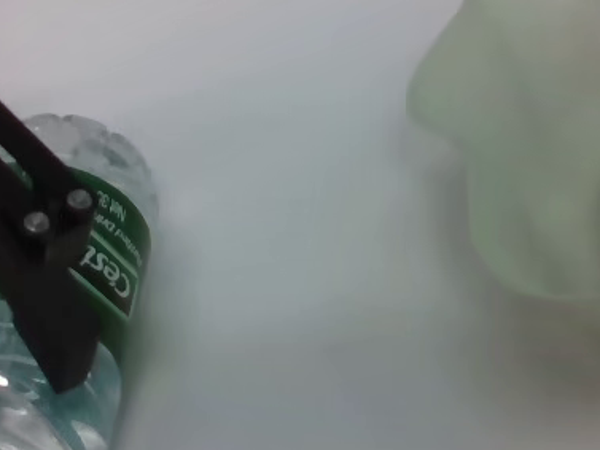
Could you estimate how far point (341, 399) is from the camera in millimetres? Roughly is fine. Close to 285 mm.
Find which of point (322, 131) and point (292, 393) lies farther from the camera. It's point (322, 131).
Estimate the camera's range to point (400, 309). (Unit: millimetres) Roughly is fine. About 309 mm from the camera.
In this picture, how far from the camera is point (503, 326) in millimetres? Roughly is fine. Maybe 299 mm.
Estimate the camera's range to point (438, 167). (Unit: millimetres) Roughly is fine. 356 mm, roughly.
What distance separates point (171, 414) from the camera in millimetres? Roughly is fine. 287 mm, roughly.
